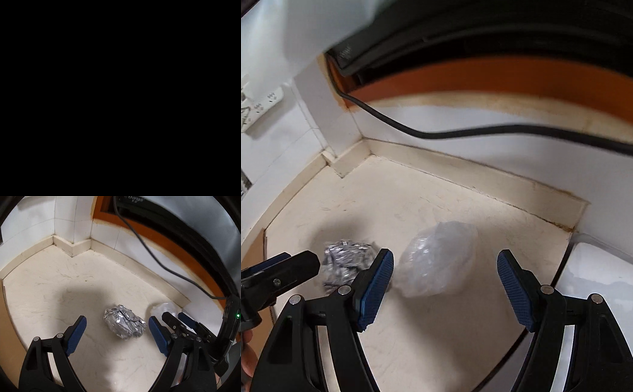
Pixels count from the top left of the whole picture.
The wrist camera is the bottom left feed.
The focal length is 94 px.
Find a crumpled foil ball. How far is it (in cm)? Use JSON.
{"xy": [124, 322], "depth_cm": 14.1}
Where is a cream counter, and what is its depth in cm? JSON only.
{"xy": [60, 289], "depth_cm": 18.8}
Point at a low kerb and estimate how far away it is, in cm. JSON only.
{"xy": [72, 248], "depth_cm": 25.5}
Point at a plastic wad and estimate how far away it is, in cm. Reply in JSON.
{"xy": [164, 308], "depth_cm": 17.4}
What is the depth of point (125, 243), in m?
0.25
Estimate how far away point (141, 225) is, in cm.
19.3
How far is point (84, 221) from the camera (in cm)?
23.1
